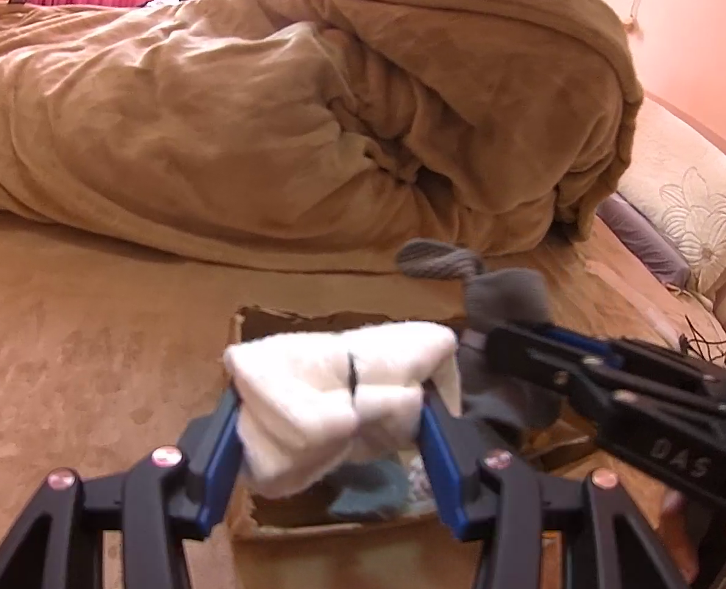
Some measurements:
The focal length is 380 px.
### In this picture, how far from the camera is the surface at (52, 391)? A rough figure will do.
around 0.18 metres

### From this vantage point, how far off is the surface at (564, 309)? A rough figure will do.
around 0.49 metres

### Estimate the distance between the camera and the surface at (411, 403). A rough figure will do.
around 0.10 metres

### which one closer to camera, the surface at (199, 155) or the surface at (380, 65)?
the surface at (199, 155)

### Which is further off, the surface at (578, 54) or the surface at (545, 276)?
the surface at (545, 276)

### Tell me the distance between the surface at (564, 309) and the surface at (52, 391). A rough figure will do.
around 0.59 metres

